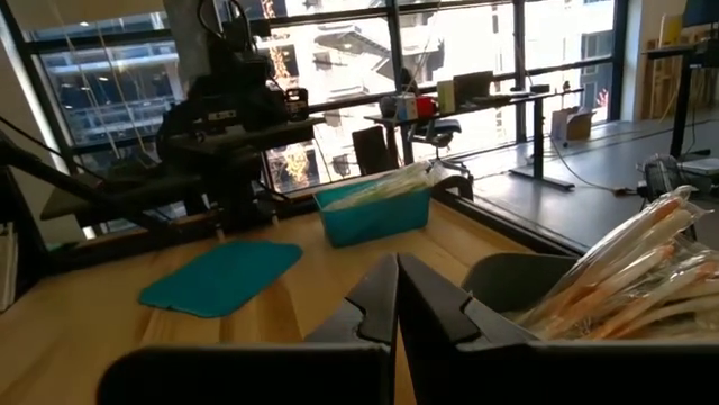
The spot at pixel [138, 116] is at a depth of 3.21 metres.
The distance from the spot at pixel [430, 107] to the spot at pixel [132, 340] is 2.36 metres.
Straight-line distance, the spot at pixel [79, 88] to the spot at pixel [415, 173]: 3.61 metres.
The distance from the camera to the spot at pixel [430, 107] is 2.52 metres.
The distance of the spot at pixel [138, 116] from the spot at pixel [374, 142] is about 2.14 metres.
